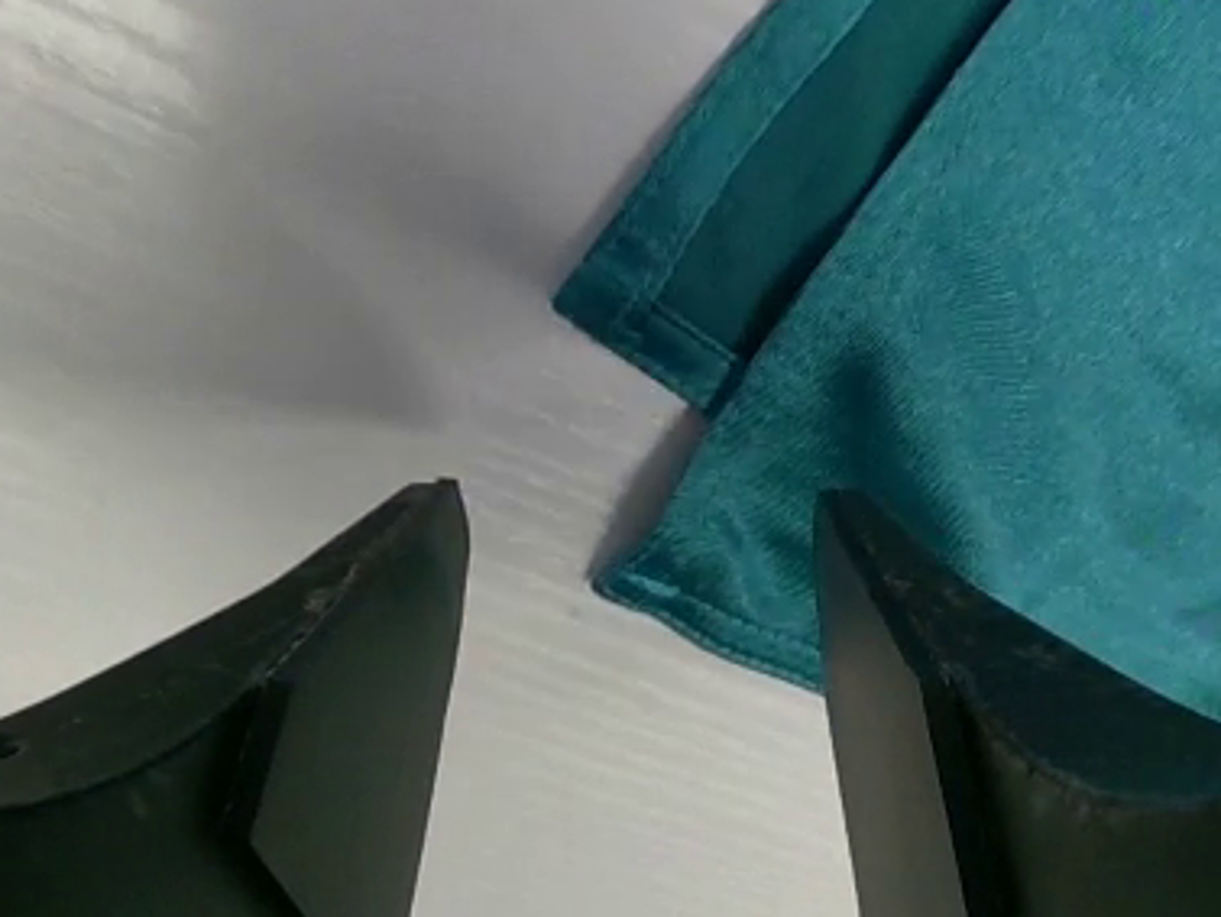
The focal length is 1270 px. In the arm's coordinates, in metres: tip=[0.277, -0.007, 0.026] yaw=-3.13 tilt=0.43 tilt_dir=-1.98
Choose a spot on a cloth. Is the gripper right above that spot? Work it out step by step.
Cloth: pixel (1190, 205)
Where the gripper would land: (614, 427)
Offset right in the image ~ 0.076 m
Offset up in the image ~ 0.025 m
Image right, in the arm's axes = (cos(yaw), sin(yaw)) = (cos(-3.13), sin(-3.13)) = (-1.000, -0.012)
Image up, in the arm's axes = (-sin(yaw), cos(yaw)) = (0.012, -1.000)
Move = offset right * image right + offset up * image up = 0.076 * (-1.000, -0.012) + 0.025 * (0.012, -1.000) = (-0.076, -0.026) m
New position = tip + move = (0.277, -0.007) + (-0.076, -0.026) = (0.201, -0.033) m
Length of the move = sqrt((-0.076)**2 + (-0.026)**2) = 0.080 m
Lined up (within 0.02 m)? 0.080 >= 0.02, so no
